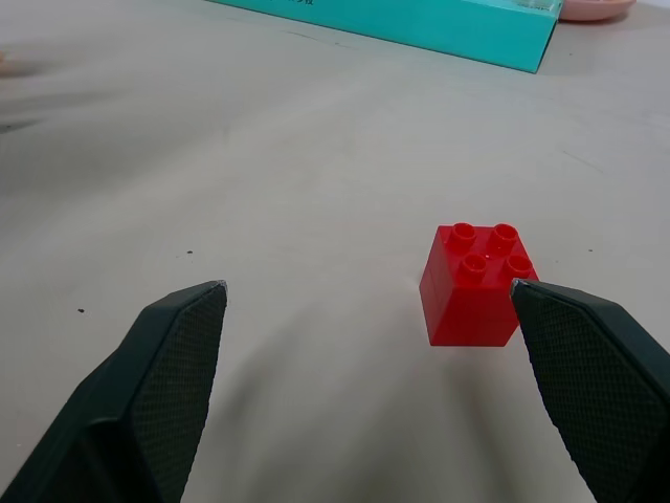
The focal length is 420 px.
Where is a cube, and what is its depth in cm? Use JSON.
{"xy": [476, 284], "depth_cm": 13.0}
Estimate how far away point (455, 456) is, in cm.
11.9
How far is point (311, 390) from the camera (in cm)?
13.5
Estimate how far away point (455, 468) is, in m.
0.115
